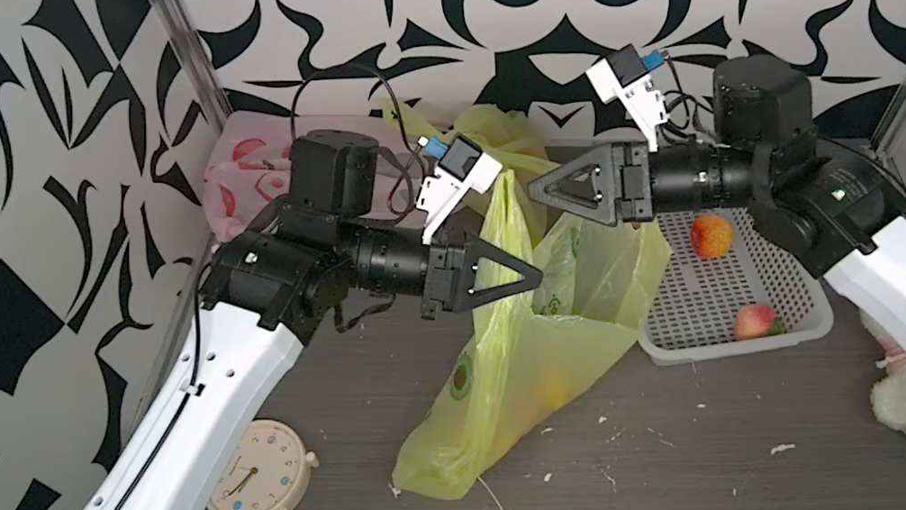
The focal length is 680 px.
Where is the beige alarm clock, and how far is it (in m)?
(266, 478), 0.832 m
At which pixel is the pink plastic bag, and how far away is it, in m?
(240, 181), 1.105 m
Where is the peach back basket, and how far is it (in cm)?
(753, 323), 92.9 cm
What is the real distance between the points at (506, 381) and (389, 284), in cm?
14.7
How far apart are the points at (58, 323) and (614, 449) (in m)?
0.70
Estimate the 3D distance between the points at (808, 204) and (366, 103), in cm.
89.7
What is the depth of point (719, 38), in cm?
111.1
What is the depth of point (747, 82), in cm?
49.1
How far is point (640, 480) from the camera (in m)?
0.86
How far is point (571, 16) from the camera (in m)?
1.08
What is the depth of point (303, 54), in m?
1.12
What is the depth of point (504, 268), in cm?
59.2
